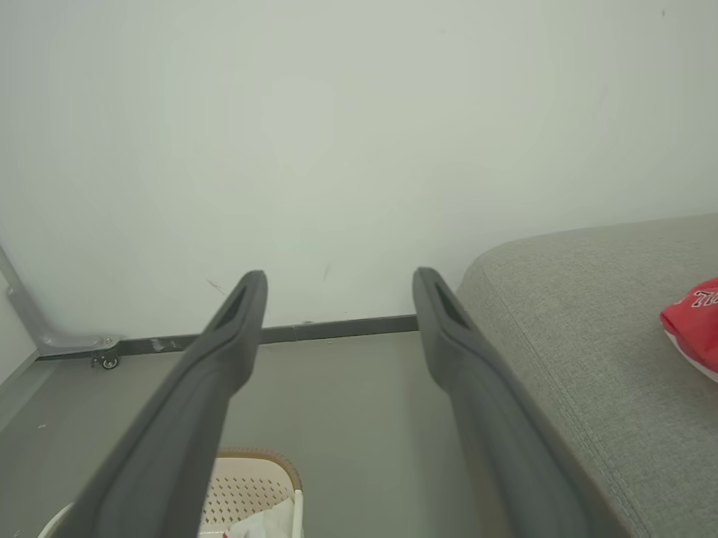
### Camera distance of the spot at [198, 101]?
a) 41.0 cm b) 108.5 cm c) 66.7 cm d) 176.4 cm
c

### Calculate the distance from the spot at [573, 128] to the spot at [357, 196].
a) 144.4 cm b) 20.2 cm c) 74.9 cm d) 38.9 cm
d

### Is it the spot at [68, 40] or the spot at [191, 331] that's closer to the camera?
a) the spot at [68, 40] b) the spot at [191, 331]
a

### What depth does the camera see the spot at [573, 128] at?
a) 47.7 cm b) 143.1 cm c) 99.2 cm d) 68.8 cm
d

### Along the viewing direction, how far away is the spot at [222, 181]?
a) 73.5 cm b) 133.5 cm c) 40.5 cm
a

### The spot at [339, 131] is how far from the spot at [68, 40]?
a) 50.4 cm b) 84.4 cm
a

